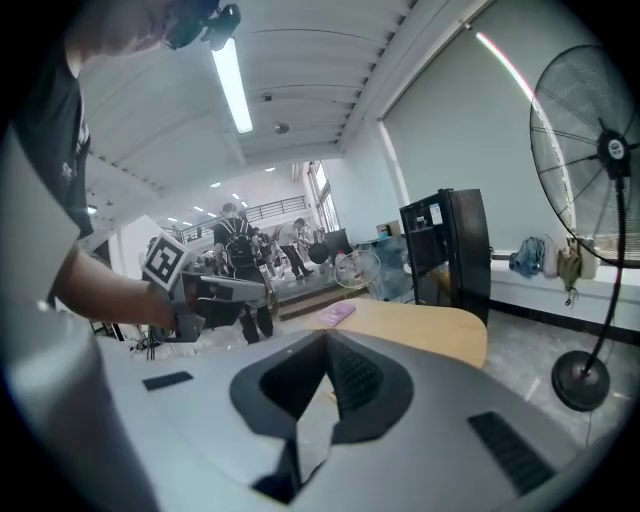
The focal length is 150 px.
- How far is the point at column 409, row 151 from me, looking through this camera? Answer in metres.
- Depth: 1.600 m.
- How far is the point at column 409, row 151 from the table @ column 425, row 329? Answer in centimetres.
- Roughly 207.2 cm in a straight line.
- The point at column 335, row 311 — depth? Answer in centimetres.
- Roughly 100.1 cm from the viewpoint.
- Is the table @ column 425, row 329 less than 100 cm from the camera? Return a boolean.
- True
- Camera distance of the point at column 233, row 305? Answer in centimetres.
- Roughly 19.9 cm from the viewpoint.
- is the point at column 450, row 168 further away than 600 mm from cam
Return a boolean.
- True
